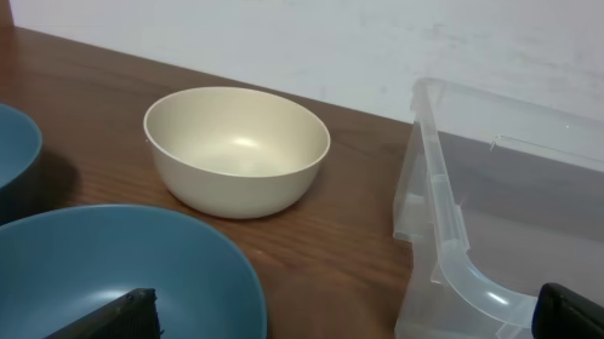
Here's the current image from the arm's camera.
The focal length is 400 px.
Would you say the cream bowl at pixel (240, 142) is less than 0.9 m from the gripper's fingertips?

yes

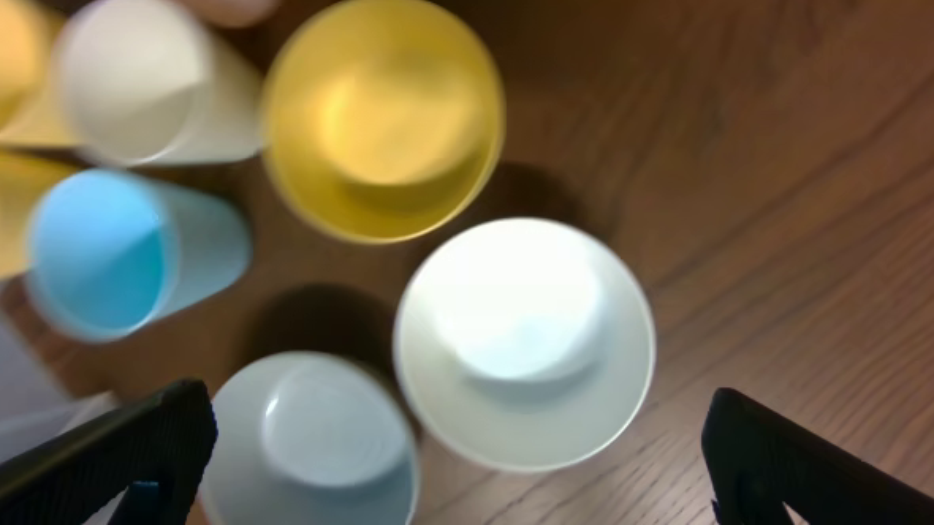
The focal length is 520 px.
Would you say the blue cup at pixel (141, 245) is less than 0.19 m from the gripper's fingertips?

no

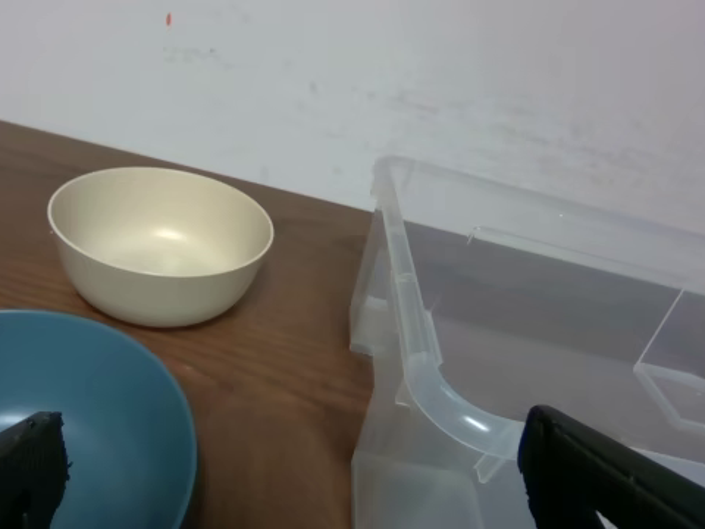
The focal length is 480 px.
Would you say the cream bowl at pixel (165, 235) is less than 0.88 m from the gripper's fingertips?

yes

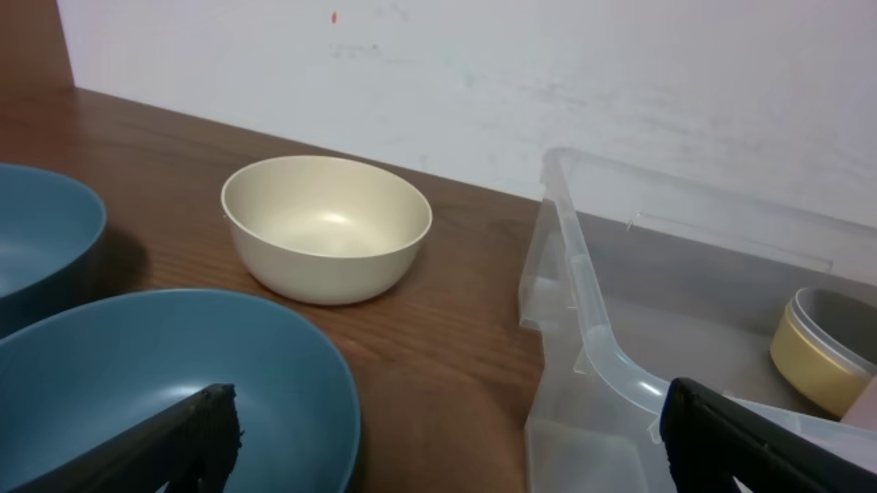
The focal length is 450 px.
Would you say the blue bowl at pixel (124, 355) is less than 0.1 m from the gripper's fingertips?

no

